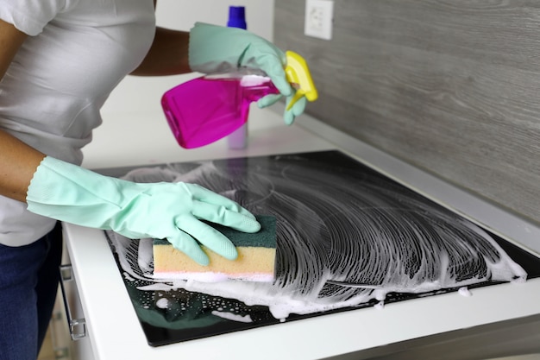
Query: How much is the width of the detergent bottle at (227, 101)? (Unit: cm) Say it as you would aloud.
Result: nine centimetres
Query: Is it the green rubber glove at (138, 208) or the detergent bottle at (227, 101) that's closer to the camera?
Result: the green rubber glove
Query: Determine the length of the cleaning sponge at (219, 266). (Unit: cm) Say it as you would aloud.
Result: fourteen centimetres
